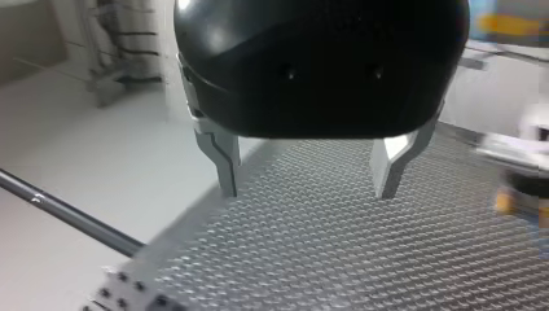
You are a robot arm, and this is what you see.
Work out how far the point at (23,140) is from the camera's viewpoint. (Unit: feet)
Estimated at 6.6 ft.
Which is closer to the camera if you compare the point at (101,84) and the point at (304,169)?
I'd say the point at (304,169).
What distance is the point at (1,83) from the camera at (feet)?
Close to 7.8 ft.
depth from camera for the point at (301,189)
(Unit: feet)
It's roughly 2.3 ft from the lens.
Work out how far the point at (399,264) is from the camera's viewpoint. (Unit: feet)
Maybe 1.9 ft.
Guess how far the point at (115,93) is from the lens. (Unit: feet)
The camera is 7.6 ft from the point at (115,93).
